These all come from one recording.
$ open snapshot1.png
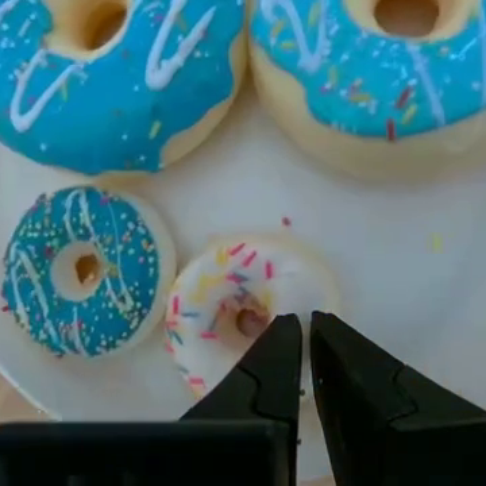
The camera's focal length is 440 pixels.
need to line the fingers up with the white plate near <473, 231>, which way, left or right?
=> right
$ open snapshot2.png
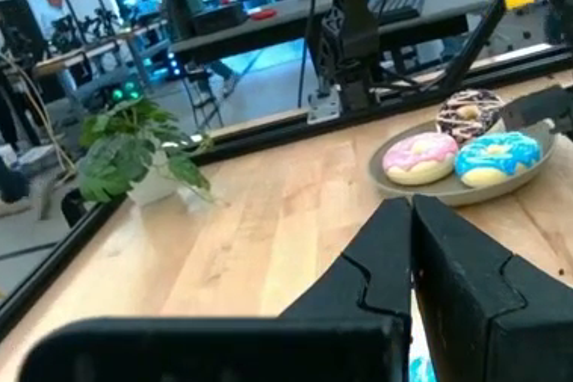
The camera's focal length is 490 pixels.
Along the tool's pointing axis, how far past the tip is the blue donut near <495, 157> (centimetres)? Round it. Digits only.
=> 33
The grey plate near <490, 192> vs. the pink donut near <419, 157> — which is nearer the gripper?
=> grey plate
